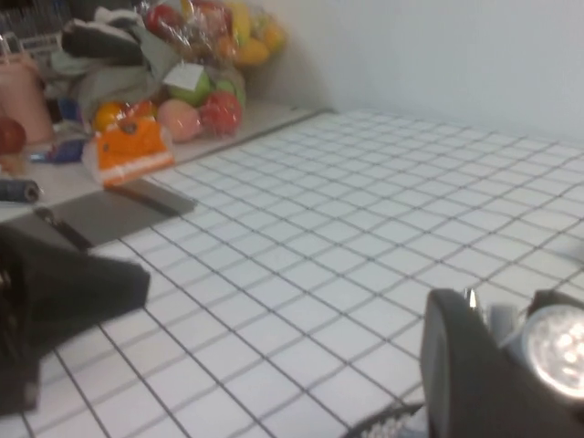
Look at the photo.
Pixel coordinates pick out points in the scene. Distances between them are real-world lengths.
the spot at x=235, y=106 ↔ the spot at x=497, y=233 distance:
60 cm.
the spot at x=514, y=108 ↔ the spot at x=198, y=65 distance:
57 cm.
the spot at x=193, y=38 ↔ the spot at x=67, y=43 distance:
23 cm.
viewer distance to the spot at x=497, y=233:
55 cm.
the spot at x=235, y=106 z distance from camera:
102 cm.
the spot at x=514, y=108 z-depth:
83 cm.
